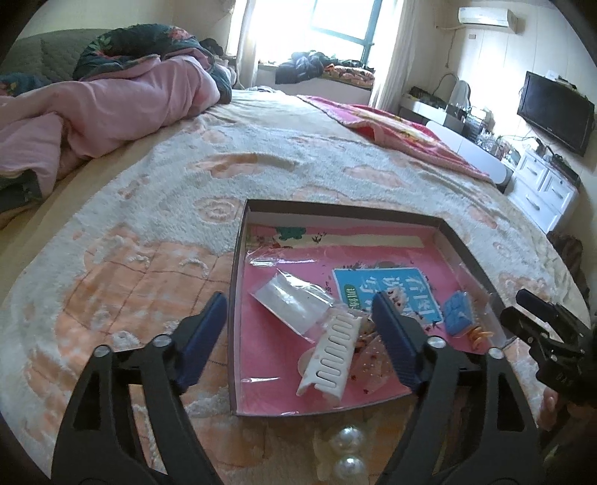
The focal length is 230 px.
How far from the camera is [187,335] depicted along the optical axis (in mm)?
69

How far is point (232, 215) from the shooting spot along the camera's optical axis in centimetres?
29.9

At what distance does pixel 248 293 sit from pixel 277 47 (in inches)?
120.39

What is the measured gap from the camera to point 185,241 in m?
0.245

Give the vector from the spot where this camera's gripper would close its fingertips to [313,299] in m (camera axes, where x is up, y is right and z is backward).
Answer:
(-0.012, 0.013, -0.040)

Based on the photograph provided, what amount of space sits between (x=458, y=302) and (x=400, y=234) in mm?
142

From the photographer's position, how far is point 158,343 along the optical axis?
0.203ft

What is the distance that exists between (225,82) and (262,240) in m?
0.979

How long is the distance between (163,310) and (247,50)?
2.550 metres

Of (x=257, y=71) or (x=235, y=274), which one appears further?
(x=257, y=71)

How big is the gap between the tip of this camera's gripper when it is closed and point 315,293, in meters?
0.048

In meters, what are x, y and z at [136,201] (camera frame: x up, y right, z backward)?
(0.053, -0.236, -0.274)

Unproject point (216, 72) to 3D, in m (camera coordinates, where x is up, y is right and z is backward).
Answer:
(0.775, -0.379, -0.826)

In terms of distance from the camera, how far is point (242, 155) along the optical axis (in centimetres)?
42.5

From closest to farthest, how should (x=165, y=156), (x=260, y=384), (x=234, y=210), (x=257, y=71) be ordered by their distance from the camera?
(x=260, y=384) → (x=234, y=210) → (x=165, y=156) → (x=257, y=71)

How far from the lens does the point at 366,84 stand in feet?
7.365

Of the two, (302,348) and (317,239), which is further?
(317,239)

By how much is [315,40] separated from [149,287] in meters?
3.352

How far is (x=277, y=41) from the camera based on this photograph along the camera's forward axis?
2.072 m

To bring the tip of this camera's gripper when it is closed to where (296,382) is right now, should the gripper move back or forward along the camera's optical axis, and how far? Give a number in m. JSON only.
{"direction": "forward", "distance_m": 0.019}

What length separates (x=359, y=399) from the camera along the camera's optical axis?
0.135 m

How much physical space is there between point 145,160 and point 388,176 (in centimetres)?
52.8

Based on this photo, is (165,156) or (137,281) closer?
(137,281)

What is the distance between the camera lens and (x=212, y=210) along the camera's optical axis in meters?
0.298

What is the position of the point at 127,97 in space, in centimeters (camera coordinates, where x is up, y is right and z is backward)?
(33.2, -40.4, -35.3)

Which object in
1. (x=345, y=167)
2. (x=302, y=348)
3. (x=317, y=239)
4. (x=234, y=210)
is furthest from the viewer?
(x=345, y=167)

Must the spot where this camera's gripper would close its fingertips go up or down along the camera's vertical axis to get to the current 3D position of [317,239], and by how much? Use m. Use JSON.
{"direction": "up", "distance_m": 0.032}
